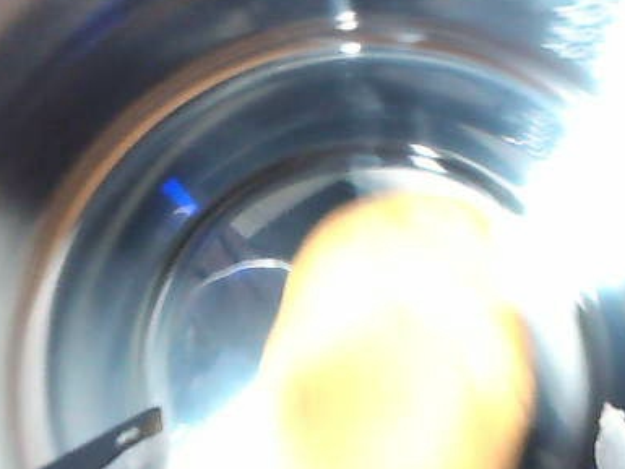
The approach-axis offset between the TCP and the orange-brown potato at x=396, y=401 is 11 mm.
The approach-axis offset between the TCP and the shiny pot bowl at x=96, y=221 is 61 mm.
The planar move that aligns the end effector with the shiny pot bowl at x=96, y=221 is 71 mm to the left and 21 mm up.
